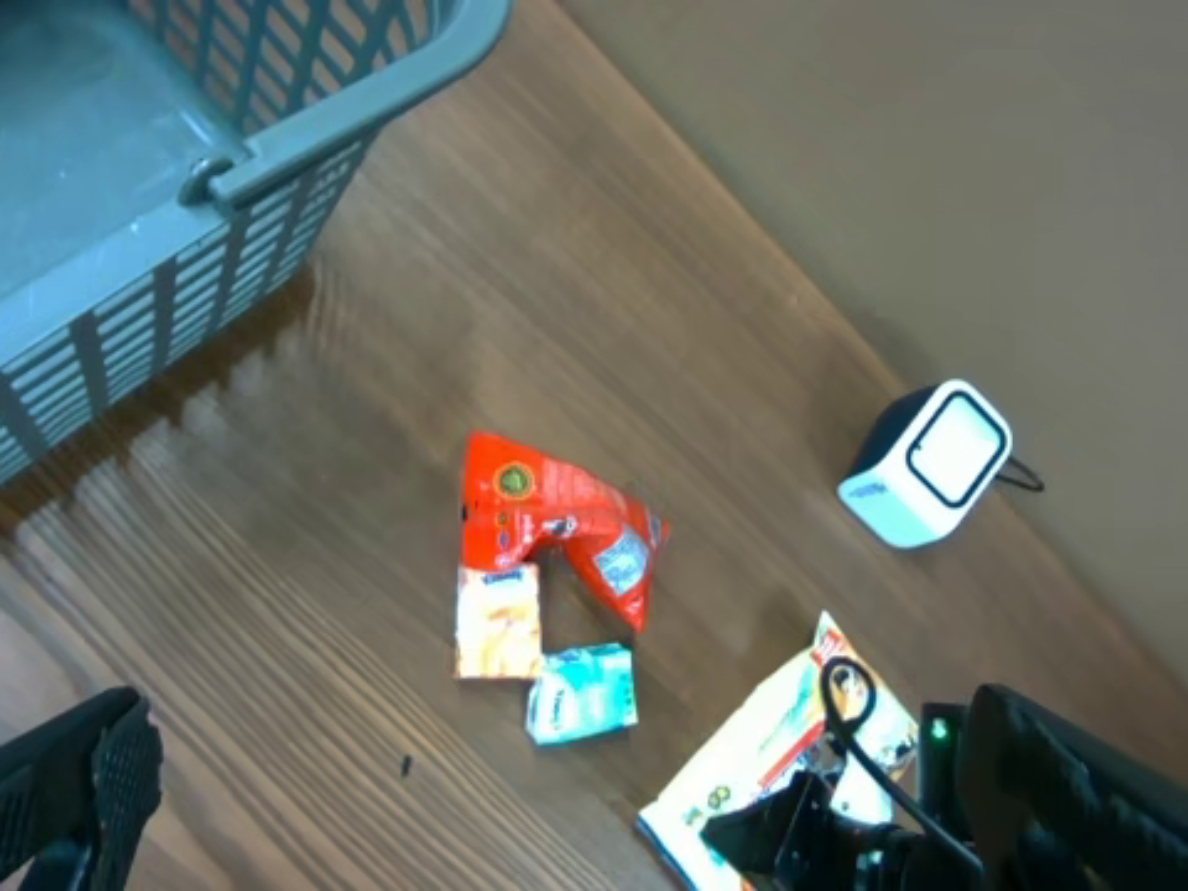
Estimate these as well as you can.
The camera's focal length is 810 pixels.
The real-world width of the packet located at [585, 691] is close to 0.072 m.
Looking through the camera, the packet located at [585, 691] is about 0.523 m away.
